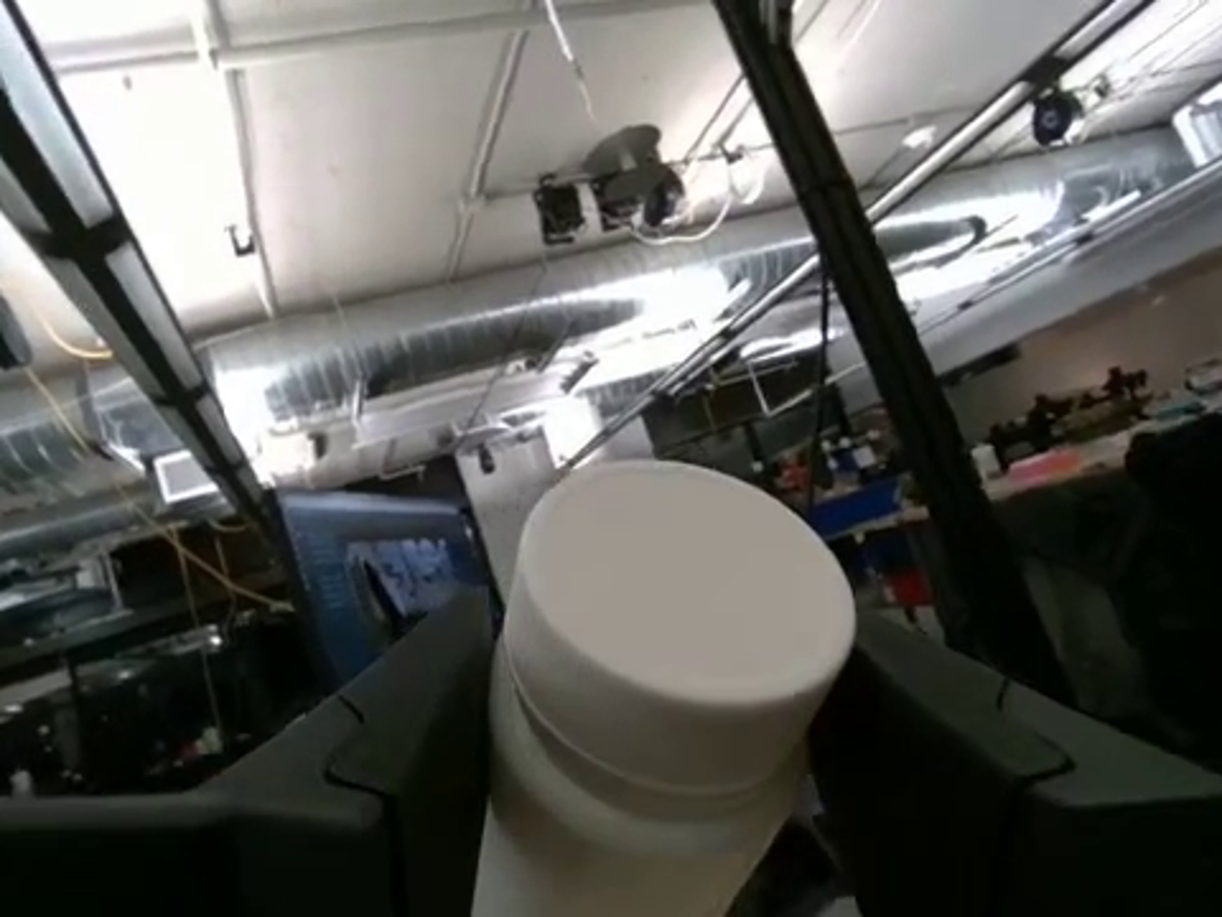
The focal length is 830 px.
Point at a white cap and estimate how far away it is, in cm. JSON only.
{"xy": [678, 638], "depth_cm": 8.2}
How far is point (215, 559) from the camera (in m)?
5.59
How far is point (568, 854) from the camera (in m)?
0.09
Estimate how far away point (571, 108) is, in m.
3.52
